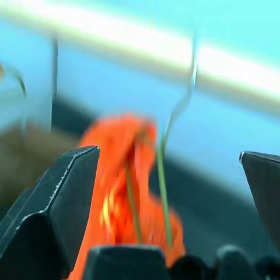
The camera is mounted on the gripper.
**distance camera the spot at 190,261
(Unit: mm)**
approx. 64 mm

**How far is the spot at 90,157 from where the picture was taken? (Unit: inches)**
approx. 3.7 in

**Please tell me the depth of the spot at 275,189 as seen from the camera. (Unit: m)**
approx. 0.077 m

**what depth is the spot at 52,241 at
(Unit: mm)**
approx. 63 mm

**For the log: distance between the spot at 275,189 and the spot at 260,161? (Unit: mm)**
approx. 15 mm

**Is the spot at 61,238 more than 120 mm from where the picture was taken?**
nope

